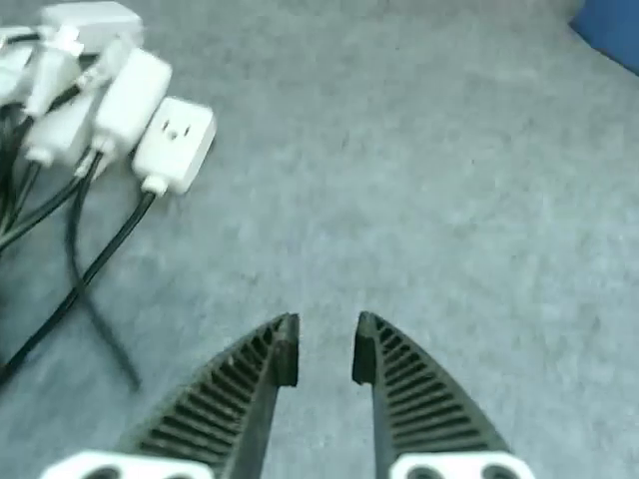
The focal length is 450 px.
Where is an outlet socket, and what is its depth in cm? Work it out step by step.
Location: (177, 143)
Opposite edges: (159, 178), (193, 103)
Size in pixels = √((193 - 159)² + (178 - 103)²) = 82 px
Physical size ≈ 4.4 cm
Distance = focal length × physical size / size in pixels = 450 × 4.4 / 82 = 24.1 cm
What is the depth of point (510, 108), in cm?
30.3
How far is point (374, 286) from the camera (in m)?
0.237
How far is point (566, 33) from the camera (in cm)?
34.7
